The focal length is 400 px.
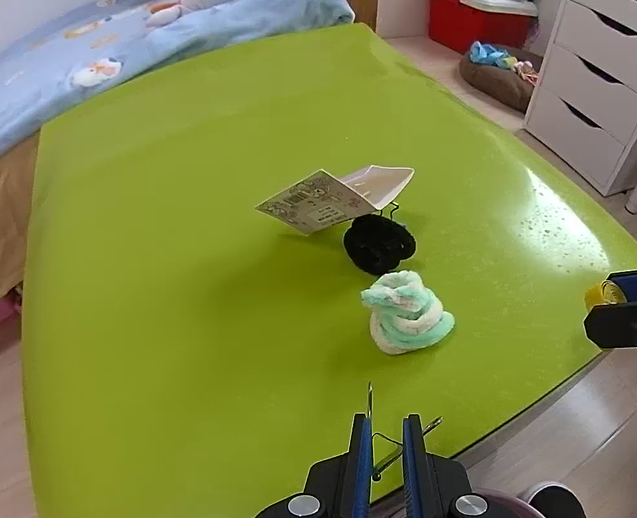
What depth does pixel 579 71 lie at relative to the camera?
2.607 feet

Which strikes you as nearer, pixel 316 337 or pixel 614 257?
pixel 316 337

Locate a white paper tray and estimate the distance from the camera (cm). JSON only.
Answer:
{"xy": [380, 183], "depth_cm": 20.6}

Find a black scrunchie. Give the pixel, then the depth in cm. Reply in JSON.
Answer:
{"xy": [380, 244], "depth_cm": 20.9}

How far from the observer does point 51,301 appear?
0.776 feet

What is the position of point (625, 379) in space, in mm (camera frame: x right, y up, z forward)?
(551, -199, 533)

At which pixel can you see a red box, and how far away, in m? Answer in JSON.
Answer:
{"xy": [467, 19], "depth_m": 1.361}

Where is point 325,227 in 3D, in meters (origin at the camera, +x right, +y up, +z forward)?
(0.004, 0.020, 0.255)

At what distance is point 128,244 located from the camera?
0.858ft

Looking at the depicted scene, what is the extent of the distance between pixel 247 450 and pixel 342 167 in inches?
8.37

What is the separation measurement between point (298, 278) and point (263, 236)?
0.044 metres

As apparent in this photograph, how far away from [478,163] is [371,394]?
218 mm

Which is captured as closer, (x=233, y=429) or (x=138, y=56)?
(x=233, y=429)

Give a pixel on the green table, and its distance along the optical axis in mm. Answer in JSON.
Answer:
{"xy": [177, 283], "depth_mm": 234}

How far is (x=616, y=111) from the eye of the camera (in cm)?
73.7

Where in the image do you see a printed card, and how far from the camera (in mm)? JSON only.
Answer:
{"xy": [312, 202], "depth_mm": 209}

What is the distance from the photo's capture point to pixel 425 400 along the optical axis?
0.574ft

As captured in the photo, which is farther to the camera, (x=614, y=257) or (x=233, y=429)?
(x=614, y=257)

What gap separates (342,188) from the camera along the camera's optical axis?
0.190m

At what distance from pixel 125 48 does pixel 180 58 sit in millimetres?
118

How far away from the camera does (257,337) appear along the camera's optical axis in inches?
8.06

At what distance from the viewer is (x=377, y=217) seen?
8.23 inches
